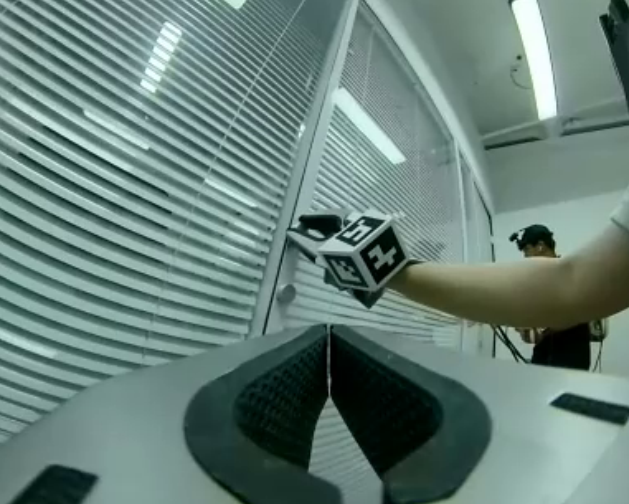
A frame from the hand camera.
The distance from the camera to point (506, 213) is 236 cm.
The distance from the camera to point (537, 61) is 107 cm.
The distance from the camera to point (312, 275) is 50 cm.
The distance from the camera to point (297, 258) is 45 cm.
